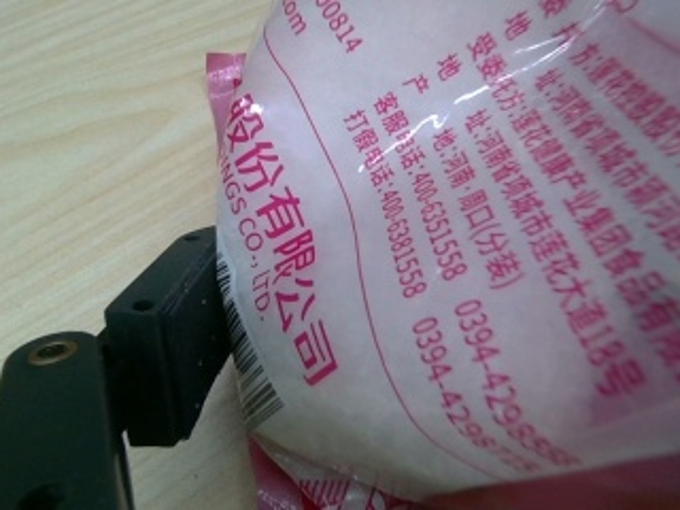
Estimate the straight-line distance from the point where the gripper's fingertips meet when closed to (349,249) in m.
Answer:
0.044

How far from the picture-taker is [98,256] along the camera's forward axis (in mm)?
126

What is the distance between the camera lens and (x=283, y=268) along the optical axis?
0.072 meters

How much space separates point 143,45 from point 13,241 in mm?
84

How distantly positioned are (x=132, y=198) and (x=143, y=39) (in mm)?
73

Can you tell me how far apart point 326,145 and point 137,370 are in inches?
1.74

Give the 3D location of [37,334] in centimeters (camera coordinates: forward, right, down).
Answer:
(11.5, -7.4, 2.0)

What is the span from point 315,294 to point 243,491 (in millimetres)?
56

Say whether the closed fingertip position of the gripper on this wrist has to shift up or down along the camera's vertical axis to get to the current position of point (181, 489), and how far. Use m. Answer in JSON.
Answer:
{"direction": "down", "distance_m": 0.048}

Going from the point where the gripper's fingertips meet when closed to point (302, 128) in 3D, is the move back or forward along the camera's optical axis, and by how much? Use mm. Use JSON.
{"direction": "back", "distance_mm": 36}

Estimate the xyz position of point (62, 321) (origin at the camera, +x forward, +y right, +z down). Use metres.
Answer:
(0.117, -0.069, 0.017)

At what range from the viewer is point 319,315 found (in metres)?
0.068

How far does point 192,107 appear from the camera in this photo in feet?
0.504

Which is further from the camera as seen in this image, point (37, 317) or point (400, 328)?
point (37, 317)

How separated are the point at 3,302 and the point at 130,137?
0.196ft

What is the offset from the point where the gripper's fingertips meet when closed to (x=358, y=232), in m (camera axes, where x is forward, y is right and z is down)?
(-0.042, -0.012, -0.005)

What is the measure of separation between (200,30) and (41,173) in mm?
77

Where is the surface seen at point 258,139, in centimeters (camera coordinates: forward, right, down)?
(7.7, -1.3, -1.9)

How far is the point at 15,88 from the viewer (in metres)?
0.159

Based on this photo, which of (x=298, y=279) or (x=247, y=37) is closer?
(x=298, y=279)

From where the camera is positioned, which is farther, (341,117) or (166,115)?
(166,115)

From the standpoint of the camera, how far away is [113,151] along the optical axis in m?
0.144

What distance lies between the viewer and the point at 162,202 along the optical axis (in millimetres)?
134

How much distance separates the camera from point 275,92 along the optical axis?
78 mm

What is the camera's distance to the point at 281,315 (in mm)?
71

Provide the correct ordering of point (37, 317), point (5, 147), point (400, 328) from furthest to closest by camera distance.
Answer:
point (5, 147)
point (37, 317)
point (400, 328)

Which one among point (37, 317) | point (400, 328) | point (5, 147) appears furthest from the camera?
point (5, 147)
